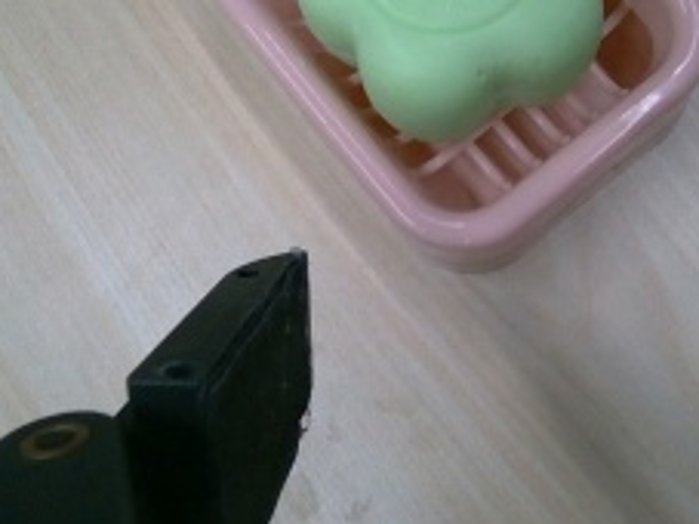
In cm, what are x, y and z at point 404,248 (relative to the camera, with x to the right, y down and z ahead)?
(1.5, -0.4, 17.7)

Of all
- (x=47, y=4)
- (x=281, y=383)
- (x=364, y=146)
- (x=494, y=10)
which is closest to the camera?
(x=281, y=383)

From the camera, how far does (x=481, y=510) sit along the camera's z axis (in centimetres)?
16.6

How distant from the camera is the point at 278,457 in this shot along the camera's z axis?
8.9 cm

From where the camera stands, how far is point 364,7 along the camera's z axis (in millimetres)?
131

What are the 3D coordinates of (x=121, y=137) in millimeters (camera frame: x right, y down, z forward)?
(-62, -35, 199)

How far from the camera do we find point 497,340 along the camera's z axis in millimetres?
169

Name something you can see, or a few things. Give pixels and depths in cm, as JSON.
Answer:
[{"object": "pink dish", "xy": [531, 208], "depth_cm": 13.8}]

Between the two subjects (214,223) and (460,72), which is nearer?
(460,72)

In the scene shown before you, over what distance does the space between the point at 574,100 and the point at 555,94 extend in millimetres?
32

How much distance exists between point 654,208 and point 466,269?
51 millimetres

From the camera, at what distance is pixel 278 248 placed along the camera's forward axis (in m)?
0.185

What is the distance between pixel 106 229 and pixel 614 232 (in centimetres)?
13.8

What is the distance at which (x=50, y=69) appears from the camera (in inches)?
8.13

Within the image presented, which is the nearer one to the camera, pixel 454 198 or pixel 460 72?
pixel 460 72

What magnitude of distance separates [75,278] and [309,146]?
0.242ft

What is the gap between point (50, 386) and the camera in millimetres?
196

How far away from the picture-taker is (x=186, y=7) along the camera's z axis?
19.9cm
